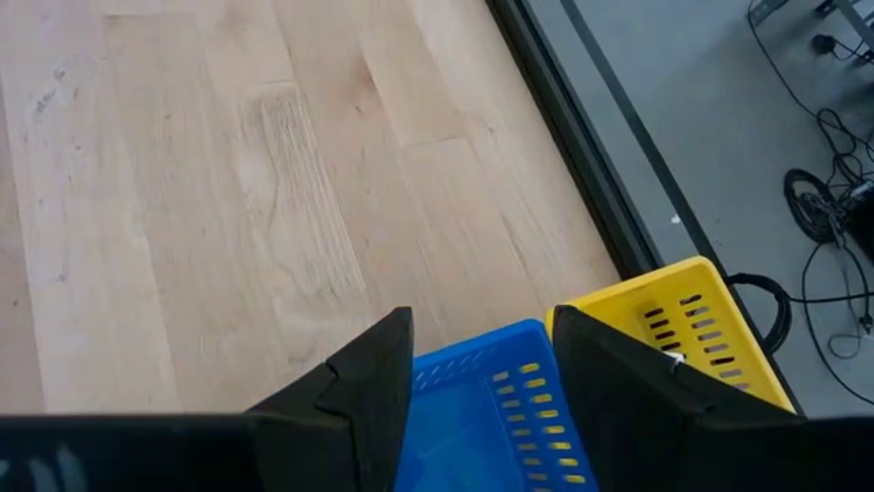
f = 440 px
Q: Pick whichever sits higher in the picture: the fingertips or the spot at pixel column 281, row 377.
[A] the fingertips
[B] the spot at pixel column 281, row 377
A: A
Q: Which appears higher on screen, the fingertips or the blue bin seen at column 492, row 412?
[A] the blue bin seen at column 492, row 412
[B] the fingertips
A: B
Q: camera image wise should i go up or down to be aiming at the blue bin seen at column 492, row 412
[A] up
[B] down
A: B
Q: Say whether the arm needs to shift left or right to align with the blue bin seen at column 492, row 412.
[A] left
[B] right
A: B
